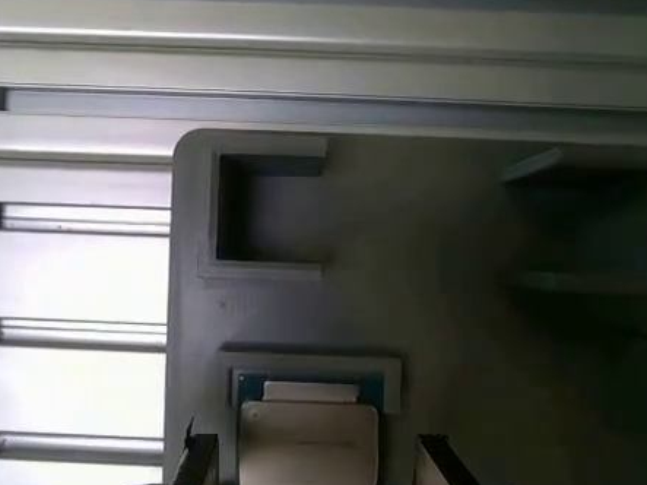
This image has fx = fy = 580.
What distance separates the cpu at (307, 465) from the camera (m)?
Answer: roughly 0.173 m
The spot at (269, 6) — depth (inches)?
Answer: roughly 7.8 in
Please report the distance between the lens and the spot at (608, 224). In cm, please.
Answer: roughly 18.3 cm
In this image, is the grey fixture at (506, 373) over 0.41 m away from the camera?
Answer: no
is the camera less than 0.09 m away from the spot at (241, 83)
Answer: no
